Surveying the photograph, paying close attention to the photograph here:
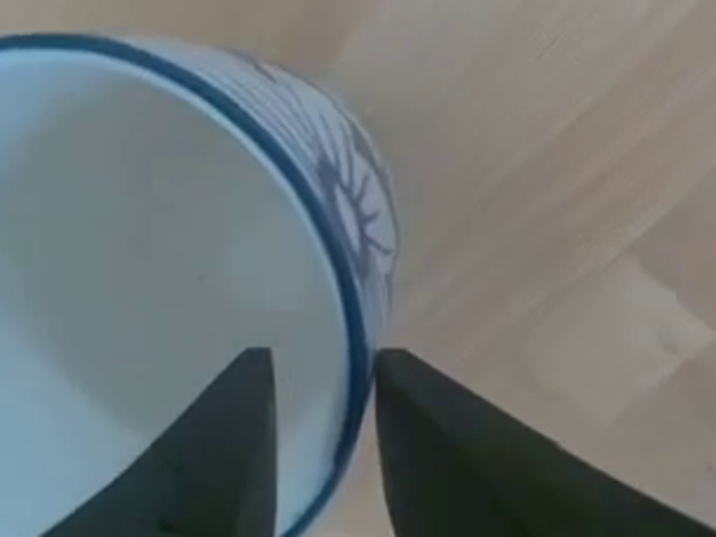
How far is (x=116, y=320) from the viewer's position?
0.144 metres

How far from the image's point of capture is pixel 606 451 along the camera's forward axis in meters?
0.253

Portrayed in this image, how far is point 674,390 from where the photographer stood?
24.5 centimetres

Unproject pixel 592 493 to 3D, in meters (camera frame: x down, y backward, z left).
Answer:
(0.019, -0.068, -0.020)

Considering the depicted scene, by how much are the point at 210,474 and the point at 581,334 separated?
19.6 centimetres

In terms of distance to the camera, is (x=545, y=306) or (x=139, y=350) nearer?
(x=139, y=350)

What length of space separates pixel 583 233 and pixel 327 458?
115mm

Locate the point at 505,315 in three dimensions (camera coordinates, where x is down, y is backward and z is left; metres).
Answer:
(0.012, -0.207, -0.038)

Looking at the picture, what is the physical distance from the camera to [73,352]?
0.138 m

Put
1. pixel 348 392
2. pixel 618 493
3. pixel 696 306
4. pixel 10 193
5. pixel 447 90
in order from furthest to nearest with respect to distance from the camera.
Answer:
1. pixel 696 306
2. pixel 447 90
3. pixel 10 193
4. pixel 348 392
5. pixel 618 493

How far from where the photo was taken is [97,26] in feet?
0.667

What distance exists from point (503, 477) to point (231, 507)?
0.081 feet

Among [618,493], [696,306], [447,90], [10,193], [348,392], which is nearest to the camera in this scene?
[618,493]

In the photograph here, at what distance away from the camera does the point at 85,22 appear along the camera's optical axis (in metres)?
0.204

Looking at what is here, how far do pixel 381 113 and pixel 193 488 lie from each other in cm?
14.8

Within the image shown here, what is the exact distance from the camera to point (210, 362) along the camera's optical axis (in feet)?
0.487

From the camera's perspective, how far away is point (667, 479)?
25.2 cm

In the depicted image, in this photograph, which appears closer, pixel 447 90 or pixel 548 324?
pixel 447 90

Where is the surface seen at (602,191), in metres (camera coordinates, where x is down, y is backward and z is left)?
(-0.019, -0.195, -0.059)

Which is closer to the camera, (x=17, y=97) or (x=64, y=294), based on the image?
(x=17, y=97)

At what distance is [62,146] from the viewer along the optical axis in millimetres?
127

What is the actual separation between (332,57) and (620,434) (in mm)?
149

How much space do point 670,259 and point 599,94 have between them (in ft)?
0.225
